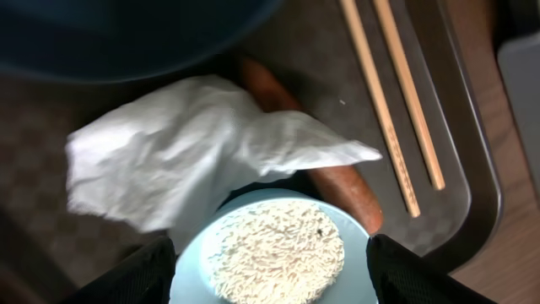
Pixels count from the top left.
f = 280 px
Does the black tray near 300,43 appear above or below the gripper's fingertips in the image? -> In the image, the black tray near 300,43 is above the gripper's fingertips.
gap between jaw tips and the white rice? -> Looks like 9.1 cm.
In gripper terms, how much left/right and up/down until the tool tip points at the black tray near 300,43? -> It needs 1.8 cm to the right and 5.9 cm up.
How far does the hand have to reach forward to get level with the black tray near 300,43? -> Around 10.7 cm forward.
